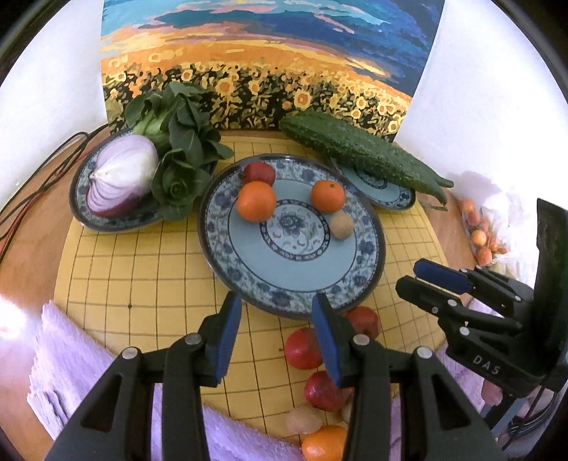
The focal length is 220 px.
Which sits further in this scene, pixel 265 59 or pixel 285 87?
pixel 285 87

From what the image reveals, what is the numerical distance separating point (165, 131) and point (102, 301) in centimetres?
16.7

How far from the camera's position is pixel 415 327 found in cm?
17.8

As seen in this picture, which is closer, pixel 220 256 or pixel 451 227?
pixel 220 256

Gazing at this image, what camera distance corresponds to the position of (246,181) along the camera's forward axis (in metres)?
0.193

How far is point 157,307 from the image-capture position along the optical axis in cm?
14.4

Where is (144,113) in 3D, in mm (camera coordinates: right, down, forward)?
(-128, -127, 158)

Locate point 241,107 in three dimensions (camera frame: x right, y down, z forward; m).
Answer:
(-0.045, -0.181, 0.251)

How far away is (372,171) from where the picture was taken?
248mm

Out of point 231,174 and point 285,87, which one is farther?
point 285,87

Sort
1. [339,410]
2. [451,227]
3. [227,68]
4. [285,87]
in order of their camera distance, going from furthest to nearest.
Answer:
[451,227]
[285,87]
[227,68]
[339,410]

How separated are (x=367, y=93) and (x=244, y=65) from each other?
197 mm

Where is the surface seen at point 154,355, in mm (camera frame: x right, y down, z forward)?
(-47, 45, 68)

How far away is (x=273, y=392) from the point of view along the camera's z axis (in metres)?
0.131

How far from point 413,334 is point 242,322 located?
6.67 inches

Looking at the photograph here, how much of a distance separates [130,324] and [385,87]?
450 mm

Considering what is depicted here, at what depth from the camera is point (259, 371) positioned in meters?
0.137

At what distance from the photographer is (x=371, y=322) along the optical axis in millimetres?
140

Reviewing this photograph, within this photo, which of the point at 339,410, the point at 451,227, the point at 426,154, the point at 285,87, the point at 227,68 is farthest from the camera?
the point at 426,154

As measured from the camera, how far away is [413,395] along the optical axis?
0.048m

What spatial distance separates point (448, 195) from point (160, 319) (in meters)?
0.522

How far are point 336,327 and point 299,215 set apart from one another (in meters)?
0.139

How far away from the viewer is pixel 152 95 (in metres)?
0.154
